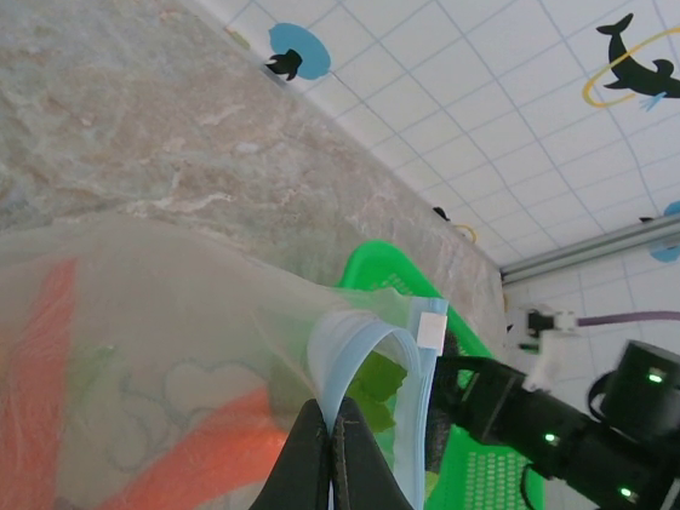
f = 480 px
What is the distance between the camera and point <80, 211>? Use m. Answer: 0.352 metres
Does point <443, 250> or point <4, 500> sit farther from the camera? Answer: point <443, 250>
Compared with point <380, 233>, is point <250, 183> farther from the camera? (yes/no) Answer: no
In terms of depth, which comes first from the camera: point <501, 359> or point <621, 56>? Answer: point <621, 56>
